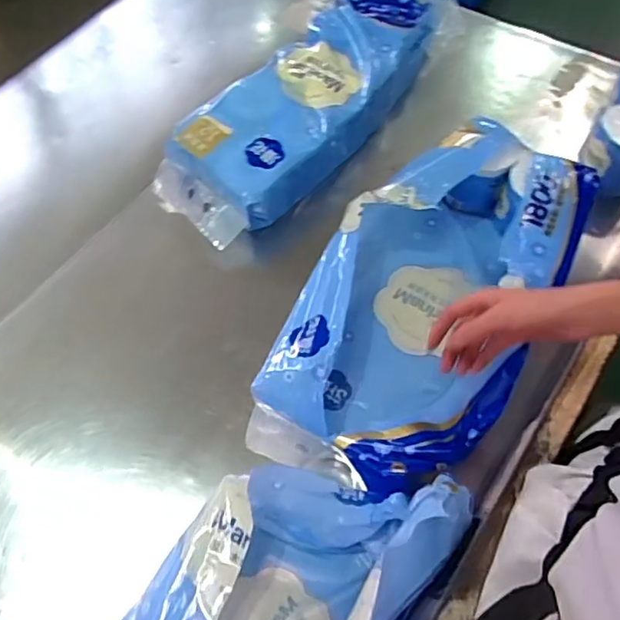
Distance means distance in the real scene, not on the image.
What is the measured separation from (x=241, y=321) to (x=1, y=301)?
477mm

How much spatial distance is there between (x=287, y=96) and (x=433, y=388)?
53.1 cm

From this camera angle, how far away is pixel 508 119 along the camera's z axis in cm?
122.8

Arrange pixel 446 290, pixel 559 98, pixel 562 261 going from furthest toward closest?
pixel 559 98, pixel 446 290, pixel 562 261

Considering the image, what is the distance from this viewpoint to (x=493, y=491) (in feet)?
2.172

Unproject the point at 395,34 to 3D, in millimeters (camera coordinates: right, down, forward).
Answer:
(150, -498, 996)

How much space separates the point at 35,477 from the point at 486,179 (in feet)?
2.636

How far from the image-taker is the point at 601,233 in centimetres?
99.5

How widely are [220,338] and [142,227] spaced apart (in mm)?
232

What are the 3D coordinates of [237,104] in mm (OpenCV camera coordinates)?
(-125, -349, 916)

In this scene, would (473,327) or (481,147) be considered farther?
(481,147)

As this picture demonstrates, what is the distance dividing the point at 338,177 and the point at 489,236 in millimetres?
293

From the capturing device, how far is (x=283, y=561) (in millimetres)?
699

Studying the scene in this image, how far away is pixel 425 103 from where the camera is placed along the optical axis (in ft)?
3.813

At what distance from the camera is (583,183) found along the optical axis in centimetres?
84.6

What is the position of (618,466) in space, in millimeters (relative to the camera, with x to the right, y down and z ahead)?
(251, 127, 495)

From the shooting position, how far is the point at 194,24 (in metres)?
1.160

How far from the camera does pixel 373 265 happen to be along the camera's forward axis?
89.2 centimetres

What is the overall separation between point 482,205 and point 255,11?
27.64 inches

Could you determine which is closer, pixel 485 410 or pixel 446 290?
pixel 485 410

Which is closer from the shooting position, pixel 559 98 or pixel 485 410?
pixel 485 410

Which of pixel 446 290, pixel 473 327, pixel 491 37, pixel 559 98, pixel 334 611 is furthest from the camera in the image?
pixel 491 37

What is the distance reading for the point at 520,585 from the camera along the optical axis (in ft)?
1.638
